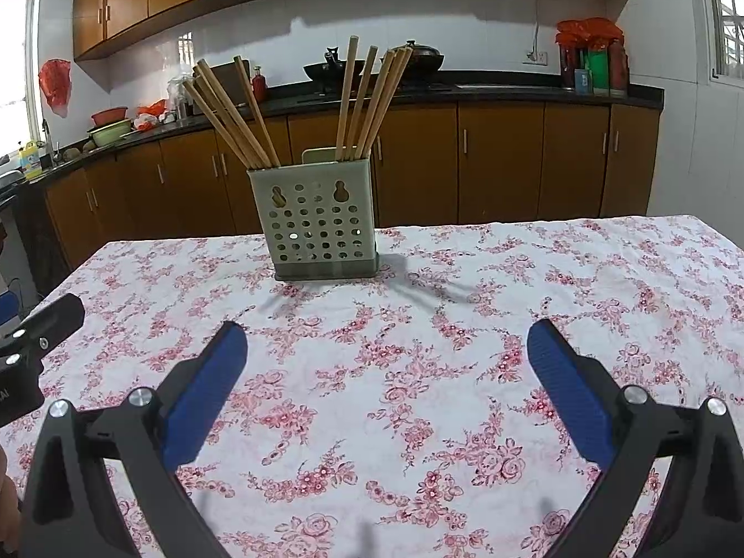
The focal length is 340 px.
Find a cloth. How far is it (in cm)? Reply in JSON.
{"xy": [388, 440], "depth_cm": 20.4}
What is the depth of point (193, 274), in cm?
41.6
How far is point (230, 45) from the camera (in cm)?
173.7
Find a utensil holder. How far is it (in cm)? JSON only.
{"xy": [314, 207], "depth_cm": 35.6}
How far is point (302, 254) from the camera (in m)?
0.385
